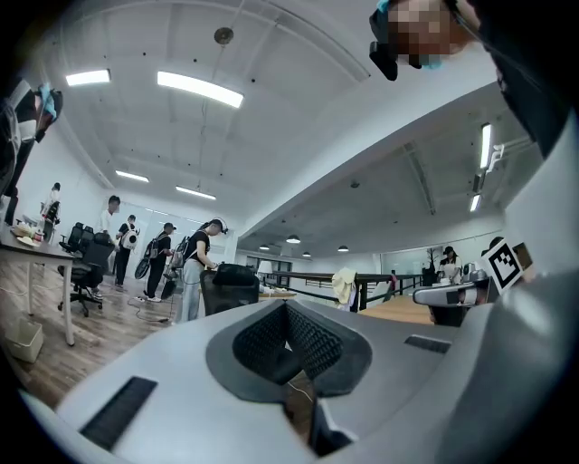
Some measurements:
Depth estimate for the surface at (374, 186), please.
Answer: Around 299 cm
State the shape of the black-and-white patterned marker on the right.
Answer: Square
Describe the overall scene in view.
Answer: A wide fisheye view shows a large, bright indoor workspace with white walls and long ceiling lights. Several people, some wearing backpacks, stand around the room near desks and office chairs. Grey gripper parts with dark textured pads fill the foreground, and a person with a blurred face leans in at the top right.
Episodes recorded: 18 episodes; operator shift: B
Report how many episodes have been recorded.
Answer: 18 episodes have been recorded.
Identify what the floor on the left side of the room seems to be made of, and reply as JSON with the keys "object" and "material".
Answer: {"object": "floor", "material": "wood or wood-look planks"}
